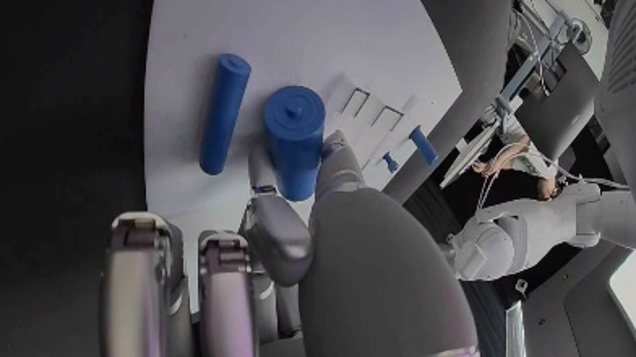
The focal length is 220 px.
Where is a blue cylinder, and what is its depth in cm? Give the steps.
Location: (292, 116)
Endpoints: (268, 143), (322, 143)
Size in pixels = 322 − 268 = 54 px
Real size ≈ 2.8 cm
Distance from the camera = focal length × real size / size in pixels = 220 × 2.8 / 54 = 11.4 cm
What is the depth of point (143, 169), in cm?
9.9
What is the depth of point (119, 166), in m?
0.089
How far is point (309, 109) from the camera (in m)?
0.110
